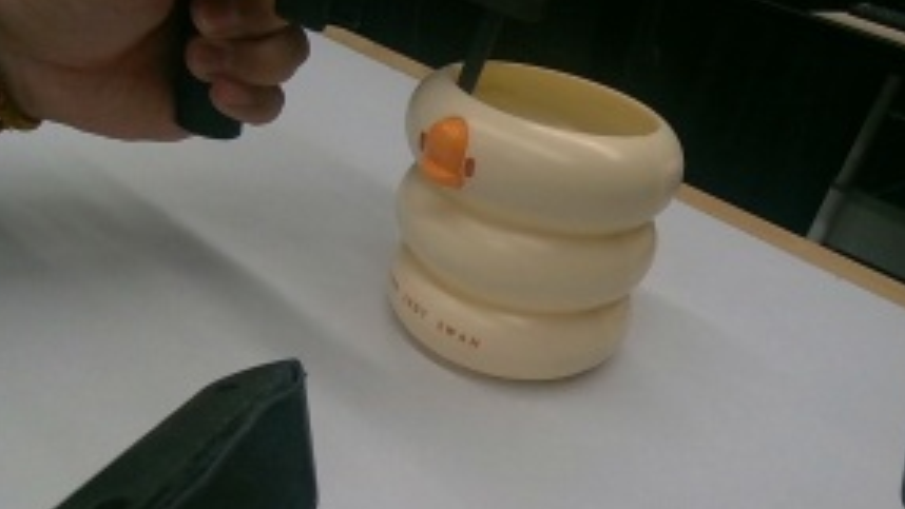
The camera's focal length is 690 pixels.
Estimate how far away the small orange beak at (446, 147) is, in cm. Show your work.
Real size ≈ 2.1 cm
Edges: (446, 118), (446, 184)
Size in the image = 184 - 118 = 66 px
Distance from the camera = focal length * real size / size in the image = 690 * 2.1 / 66 = 22.0 cm
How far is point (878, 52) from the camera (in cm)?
114.2
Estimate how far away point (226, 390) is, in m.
0.08
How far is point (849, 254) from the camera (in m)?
1.69
